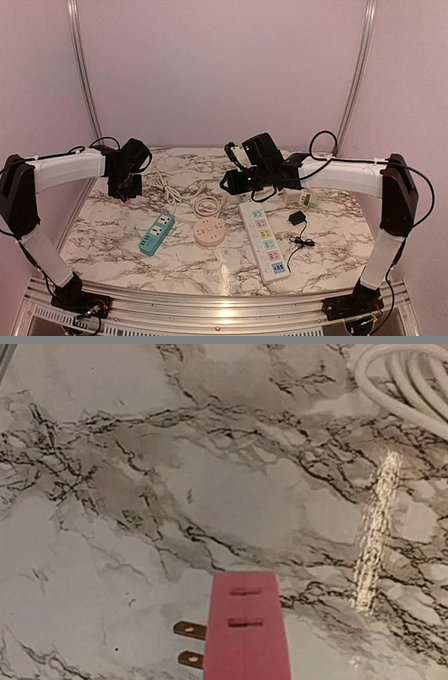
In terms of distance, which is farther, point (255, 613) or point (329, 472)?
point (329, 472)

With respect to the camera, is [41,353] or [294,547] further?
[41,353]

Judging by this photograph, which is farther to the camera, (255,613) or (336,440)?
(336,440)

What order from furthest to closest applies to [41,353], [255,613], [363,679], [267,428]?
[41,353] → [267,428] → [363,679] → [255,613]

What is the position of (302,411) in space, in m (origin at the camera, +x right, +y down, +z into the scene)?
(0.042, -0.055, 0.205)

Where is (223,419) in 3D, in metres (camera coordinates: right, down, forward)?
(-0.001, -0.051, 0.213)

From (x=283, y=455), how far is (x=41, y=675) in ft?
0.66

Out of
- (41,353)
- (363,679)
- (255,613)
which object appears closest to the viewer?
(255,613)

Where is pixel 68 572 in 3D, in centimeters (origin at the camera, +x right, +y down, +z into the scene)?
(-9.3, 3.5, 22.0)

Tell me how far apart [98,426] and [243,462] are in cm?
9.4

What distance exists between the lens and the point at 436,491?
185mm

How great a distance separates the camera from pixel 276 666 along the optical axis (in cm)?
6.7

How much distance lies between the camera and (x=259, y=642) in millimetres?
74

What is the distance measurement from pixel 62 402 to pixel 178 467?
97 millimetres

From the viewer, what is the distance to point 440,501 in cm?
18.4

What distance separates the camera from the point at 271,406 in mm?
209

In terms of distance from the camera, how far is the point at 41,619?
22.0 centimetres

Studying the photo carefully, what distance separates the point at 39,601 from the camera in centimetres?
22.1

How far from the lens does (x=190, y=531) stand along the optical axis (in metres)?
0.21

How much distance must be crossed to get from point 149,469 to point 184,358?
2.80 inches

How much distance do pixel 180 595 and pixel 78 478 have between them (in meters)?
0.09

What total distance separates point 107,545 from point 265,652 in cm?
16.4

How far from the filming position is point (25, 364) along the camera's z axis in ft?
0.82
